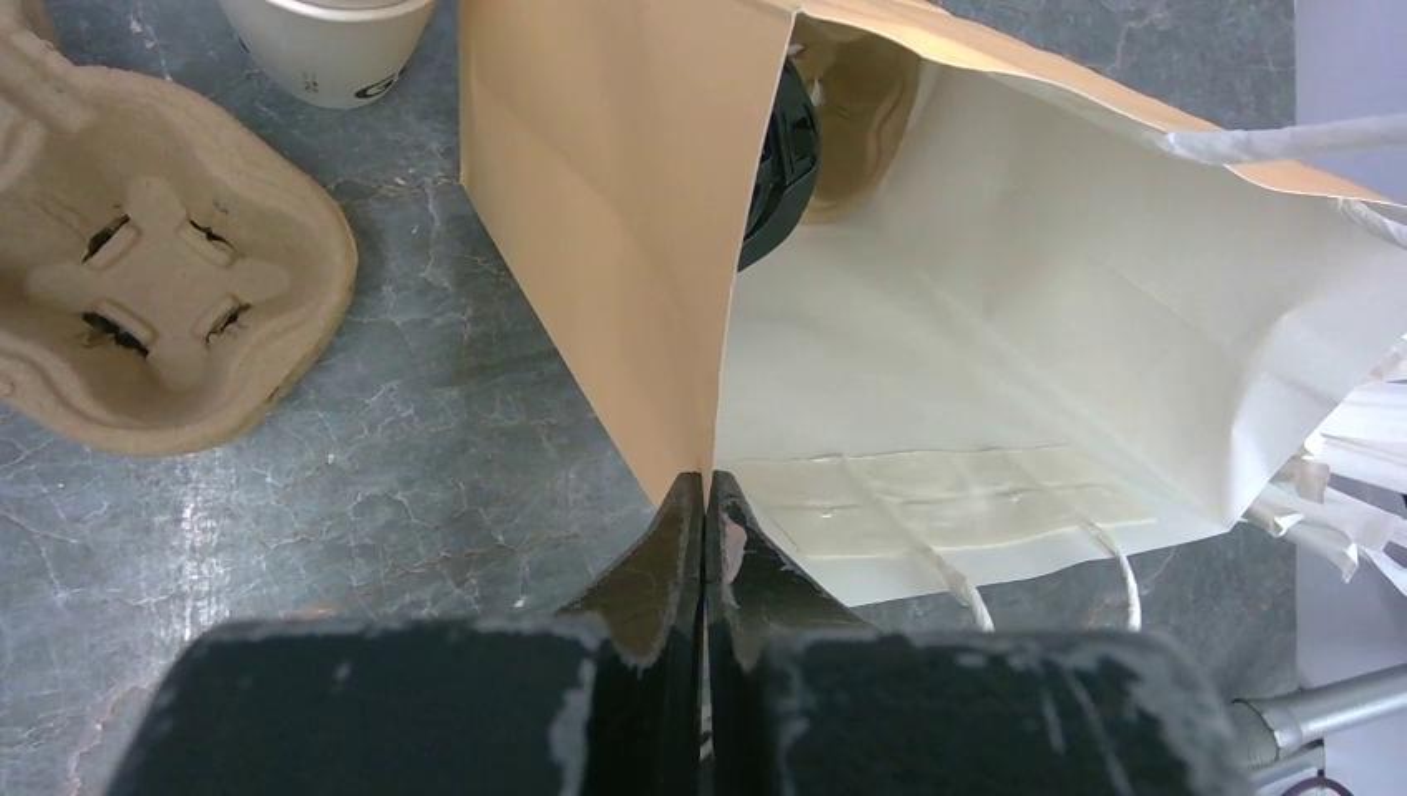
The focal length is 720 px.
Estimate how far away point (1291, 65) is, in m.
0.680
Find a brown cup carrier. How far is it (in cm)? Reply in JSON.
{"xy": [178, 247], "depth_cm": 25.1}
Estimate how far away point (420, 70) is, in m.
0.321
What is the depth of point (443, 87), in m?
0.325
